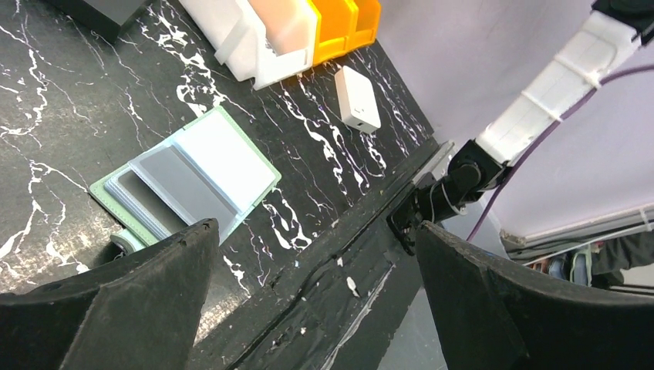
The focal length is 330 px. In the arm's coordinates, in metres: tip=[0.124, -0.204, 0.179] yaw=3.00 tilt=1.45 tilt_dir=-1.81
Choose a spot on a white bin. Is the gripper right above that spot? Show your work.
White bin: pixel (260, 31)
Going straight down, the gripper lands at: (175, 295)
Offset right in the image ≈ 0.002 m
Offset up in the image ≈ 0.257 m
Image right, in the arm's axes = (cos(yaw), sin(yaw)) = (cos(3.00), sin(3.00)) = (-0.990, 0.141)
Image up, in the arm's axes = (-sin(yaw), cos(yaw)) = (-0.141, -0.990)
Move = offset right × image right + offset up × image up = 0.002 × (-0.990, 0.141) + 0.257 × (-0.141, -0.990) = (-0.038, -0.254) m
Target = tip + move = (0.124, -0.204) + (-0.038, -0.254) = (0.086, -0.458) m
Distance to move = √((-0.038)² + (-0.254)²) = 0.257 m
Lined up (within 0.02 m)? 0.257 ≥ 0.02, so no
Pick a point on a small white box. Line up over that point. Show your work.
Small white box: pixel (359, 113)
Going straight down, the gripper lands at: (175, 295)
Offset right in the image ≈ 0.207 m
Offset up in the image ≈ 0.303 m
Image right, in the arm's axes = (cos(yaw), sin(yaw)) = (cos(3.00), sin(3.00)) = (-0.990, 0.141)
Image up, in the arm's axes = (-sin(yaw), cos(yaw)) = (-0.141, -0.990)
Move = offset right × image right + offset up × image up = 0.207 × (-0.990, 0.141) + 0.303 × (-0.141, -0.990) = (-0.248, -0.271) m
Target = tip + move = (0.124, -0.204) + (-0.248, -0.271) = (-0.124, -0.475) m
Distance to move = √((-0.248)² + (-0.271)²) = 0.367 m
Lined up before moving (within 0.02 m)? 0.367 ≥ 0.02, so no
